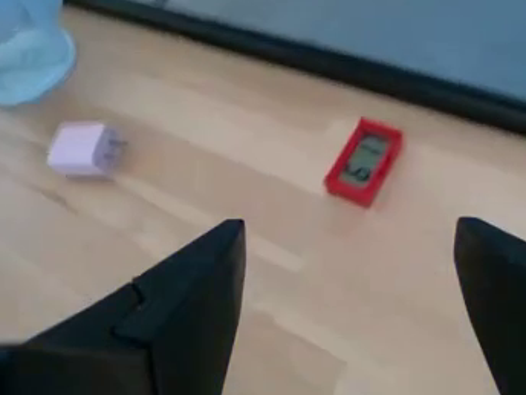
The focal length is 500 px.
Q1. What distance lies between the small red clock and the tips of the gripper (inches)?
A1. Close to 9.6 inches.

